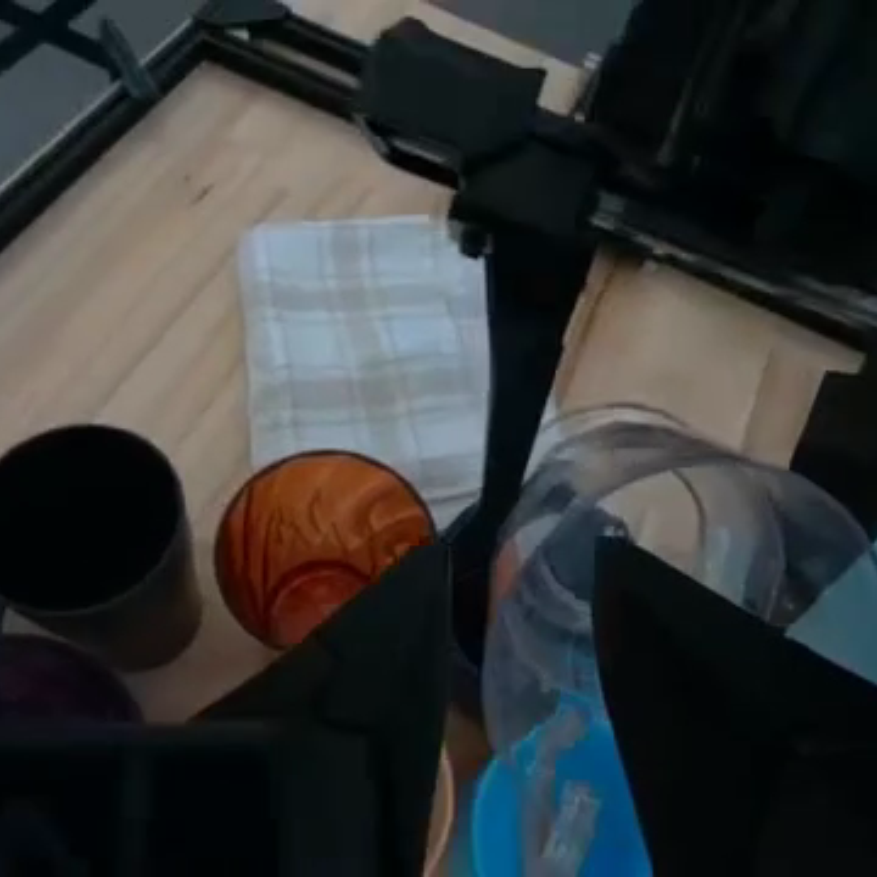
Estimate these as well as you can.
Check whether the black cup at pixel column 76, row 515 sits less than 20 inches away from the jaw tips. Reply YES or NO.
YES

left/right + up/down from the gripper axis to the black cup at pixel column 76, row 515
6.8 inches left, 3.3 inches down

